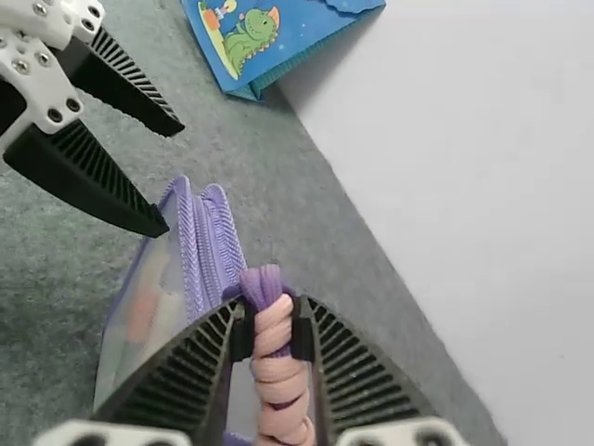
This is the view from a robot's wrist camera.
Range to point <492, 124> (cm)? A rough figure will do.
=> About 54 cm.
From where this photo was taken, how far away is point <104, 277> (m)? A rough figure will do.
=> About 0.36 m.
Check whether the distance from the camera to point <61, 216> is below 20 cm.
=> No.
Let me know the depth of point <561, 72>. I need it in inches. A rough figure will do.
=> About 19 in.
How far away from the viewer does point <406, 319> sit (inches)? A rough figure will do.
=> About 23 in.
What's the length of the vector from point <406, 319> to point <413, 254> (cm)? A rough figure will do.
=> About 10 cm.
